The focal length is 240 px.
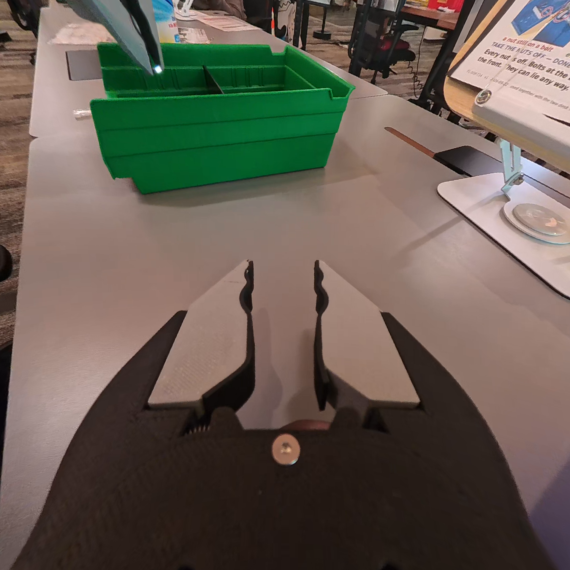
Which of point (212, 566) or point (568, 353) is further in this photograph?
point (568, 353)

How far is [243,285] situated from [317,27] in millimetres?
6946

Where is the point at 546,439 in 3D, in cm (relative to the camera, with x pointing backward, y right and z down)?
(-17.1, 18.7, 11.0)

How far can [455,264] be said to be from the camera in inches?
10.55

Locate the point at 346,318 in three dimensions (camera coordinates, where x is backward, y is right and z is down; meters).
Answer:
(-0.090, 0.023, 0.013)

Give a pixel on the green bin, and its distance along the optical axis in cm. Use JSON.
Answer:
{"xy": [215, 139], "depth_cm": 27.4}

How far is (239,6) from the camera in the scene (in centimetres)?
142.8

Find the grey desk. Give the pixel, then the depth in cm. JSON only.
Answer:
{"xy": [354, 240], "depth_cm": 28.0}

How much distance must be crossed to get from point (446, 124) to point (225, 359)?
685mm

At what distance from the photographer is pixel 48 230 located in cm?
25.4

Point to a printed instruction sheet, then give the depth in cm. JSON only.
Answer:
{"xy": [530, 58], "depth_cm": 22.2}

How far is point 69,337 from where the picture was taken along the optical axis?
0.621 ft

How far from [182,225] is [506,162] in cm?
41.2

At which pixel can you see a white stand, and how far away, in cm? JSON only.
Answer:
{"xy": [493, 197], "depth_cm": 34.9}

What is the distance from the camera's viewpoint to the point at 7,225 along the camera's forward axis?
1256mm

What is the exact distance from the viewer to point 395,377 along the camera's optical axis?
2.72 inches

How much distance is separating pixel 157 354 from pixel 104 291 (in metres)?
0.188

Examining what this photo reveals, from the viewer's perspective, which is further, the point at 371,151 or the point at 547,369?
the point at 371,151

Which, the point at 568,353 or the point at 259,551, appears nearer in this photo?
the point at 259,551

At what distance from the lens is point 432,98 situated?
6.399 feet

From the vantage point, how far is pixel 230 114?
25.8 centimetres
